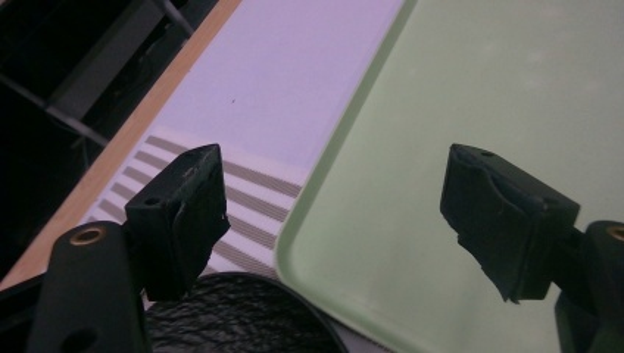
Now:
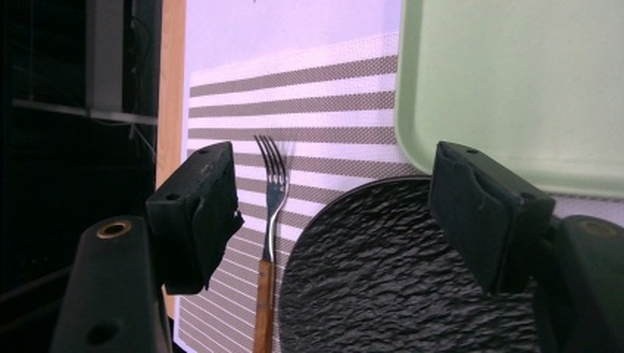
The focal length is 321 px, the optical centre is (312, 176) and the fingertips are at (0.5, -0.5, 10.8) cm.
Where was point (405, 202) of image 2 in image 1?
[257, 298]
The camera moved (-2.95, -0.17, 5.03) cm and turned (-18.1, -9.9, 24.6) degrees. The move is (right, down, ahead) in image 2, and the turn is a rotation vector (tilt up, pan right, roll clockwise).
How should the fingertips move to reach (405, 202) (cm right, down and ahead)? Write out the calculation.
Match in image 1: (257, 298)
Lens distortion: small
With the camera's turn undone = (257, 298) rotated by (18.1, 9.9, -24.6) degrees = (345, 193)
Parallax in x = 345 - 405 = -60 px
Pixels from centre = 345 - 312 = 33 px
Depth = (focal length * move right - pixels from centre * move ahead) / parallax = (321 * (-2.95) - 33 * 5.03) / (-60) = (-946.95 - 165.99) / (-60) = -1112.94 / (-60) = 18.5 cm
Right of the camera = (x - centre x) * depth / focal length = (405 - 312) * 18.5 / 321 = 5.4 cm
Down from the camera = (y - centre y) * depth / focal length = (202 - 176) * 18.5 / 321 = 1.5 cm
From the fingertips = (right, down, depth) - fingertips = (5.4, 1.5, 18.5) - (0.5, -0.5, 10.8) = (4.9, 2.0, 7.7) cm
Would closing now pinch that exact spot? no
